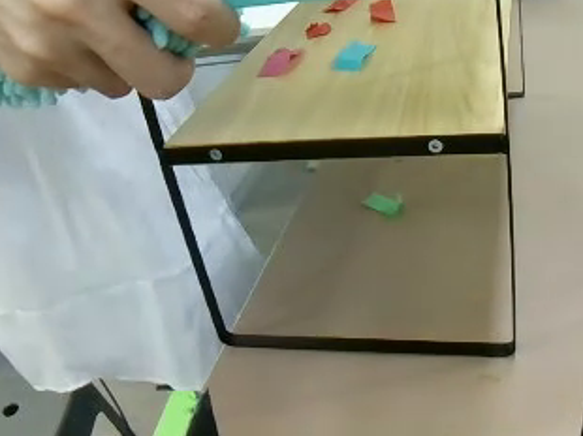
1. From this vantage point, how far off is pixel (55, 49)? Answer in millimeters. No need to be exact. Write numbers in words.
two hundred twenty-two millimetres
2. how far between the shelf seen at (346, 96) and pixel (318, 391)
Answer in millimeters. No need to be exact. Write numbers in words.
one hundred eighty-eight millimetres
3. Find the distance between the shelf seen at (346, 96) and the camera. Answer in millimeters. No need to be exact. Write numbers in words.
four hundred five millimetres
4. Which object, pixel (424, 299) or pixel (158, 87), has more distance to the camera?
pixel (424, 299)
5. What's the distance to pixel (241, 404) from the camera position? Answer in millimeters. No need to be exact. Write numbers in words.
four hundred thirty-six millimetres
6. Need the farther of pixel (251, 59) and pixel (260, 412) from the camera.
pixel (251, 59)
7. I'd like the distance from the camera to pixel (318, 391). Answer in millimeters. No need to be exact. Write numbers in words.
four hundred thirty-three millimetres
